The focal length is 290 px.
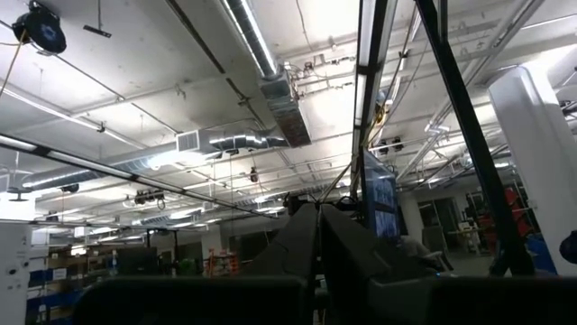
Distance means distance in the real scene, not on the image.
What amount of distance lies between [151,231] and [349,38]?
4.42 metres

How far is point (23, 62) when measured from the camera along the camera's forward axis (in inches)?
94.40

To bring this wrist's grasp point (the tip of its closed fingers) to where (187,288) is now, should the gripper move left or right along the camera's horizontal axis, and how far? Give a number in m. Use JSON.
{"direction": "left", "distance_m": 0.023}

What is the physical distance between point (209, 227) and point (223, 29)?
3.67 m

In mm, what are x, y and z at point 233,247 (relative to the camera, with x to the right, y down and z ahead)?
(-984, 1399, 4940)

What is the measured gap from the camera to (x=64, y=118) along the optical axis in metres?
3.10

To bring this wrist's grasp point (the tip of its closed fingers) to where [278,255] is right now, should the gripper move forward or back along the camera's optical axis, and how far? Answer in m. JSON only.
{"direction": "back", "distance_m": 0.043}

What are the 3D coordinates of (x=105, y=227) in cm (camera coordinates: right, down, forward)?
(-314.6, 104.6, 489.0)

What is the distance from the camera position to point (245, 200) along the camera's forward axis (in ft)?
17.59

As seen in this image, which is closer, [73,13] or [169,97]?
[73,13]

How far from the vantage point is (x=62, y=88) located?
2713 millimetres

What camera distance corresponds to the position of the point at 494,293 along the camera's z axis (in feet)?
0.12

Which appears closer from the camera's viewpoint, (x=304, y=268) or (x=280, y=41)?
(x=304, y=268)

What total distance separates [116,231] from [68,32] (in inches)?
148.60

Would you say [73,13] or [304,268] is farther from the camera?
[73,13]

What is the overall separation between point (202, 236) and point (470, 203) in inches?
181.42

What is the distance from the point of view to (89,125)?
324.2cm

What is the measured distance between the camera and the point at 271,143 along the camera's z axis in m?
3.73

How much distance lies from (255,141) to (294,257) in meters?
3.63

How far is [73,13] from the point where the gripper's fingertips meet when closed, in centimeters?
275.3

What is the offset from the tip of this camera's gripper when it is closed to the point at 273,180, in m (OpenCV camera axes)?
(-0.334, 0.258, 5.304)

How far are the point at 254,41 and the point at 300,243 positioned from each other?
7.488 feet

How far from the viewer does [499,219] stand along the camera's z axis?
74.0 centimetres

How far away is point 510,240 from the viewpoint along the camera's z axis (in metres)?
0.72

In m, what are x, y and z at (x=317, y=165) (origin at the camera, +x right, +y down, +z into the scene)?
(0.481, 0.010, 5.287)

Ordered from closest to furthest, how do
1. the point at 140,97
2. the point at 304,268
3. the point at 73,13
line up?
the point at 304,268 < the point at 73,13 < the point at 140,97

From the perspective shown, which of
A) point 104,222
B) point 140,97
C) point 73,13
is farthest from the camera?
point 104,222
